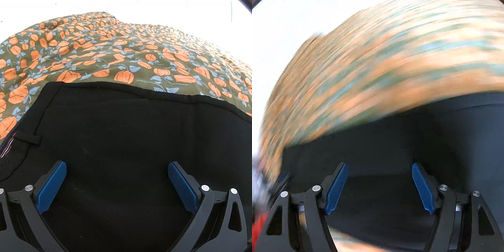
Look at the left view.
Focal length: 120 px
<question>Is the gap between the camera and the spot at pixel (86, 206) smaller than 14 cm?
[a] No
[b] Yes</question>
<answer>b</answer>
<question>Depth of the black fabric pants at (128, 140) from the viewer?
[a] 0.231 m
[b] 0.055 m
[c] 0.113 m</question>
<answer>c</answer>
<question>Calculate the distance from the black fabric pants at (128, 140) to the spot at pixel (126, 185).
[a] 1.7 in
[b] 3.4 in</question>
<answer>a</answer>
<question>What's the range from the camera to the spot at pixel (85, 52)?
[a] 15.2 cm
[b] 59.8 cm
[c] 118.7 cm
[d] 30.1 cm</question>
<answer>d</answer>
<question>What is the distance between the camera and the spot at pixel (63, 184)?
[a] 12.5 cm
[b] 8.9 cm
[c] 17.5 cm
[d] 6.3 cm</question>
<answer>b</answer>
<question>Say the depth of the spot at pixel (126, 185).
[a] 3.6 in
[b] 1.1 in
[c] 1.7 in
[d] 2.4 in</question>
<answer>a</answer>
